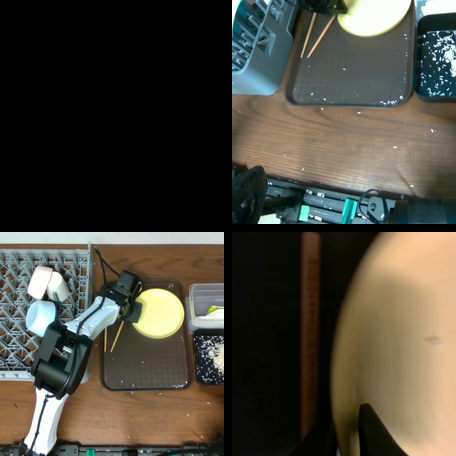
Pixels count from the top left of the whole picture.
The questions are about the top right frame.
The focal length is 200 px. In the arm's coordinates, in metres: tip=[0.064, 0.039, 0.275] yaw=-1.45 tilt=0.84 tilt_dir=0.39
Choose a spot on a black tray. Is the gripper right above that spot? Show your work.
Black tray: pixel (422, 93)
Going straight down, the gripper lands at: (410, 188)
Error right in the image ≈ 0.036 m
Error up in the image ≈ 0.174 m
Image right, in the arm's axes = (cos(yaw), sin(yaw)) = (cos(-1.45), sin(-1.45)) = (0.121, -0.993)
Image up, in the arm's axes = (-sin(yaw), cos(yaw)) = (0.993, 0.121)
Move = error right × image right + error up × image up = 0.036 × (0.121, -0.993) + 0.174 × (0.993, 0.121) = (0.177, -0.015) m
Goal = tip + move = (0.064, 0.039) + (0.177, -0.015) = (0.241, 0.024) m
Distance to move = √(0.177² + (-0.015)²) = 0.178 m
Lined up (within 0.02 m)? 0.178 ≥ 0.02, so no
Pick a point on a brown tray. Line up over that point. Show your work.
Brown tray: pixel (353, 75)
Going straight down, the gripper lands at: (410, 188)
Error right in the image ≈ -0.109 m
Error up in the image ≈ 0.240 m
Image right, in the arm's axes = (cos(yaw), sin(yaw)) = (cos(-1.45), sin(-1.45)) = (0.121, -0.993)
Image up, in the arm's axes = (-sin(yaw), cos(yaw)) = (0.993, 0.121)
Move = error right × image right + error up × image up = -0.109 × (0.121, -0.993) + 0.240 × (0.993, 0.121) = (0.225, 0.137) m
Goal = tip + move = (0.064, 0.039) + (0.225, 0.137) = (0.289, 0.176) m
Distance to move = √(0.225² + 0.137²) = 0.263 m
Lined up already (within 0.02 m)? 0.263 ≥ 0.02, so no
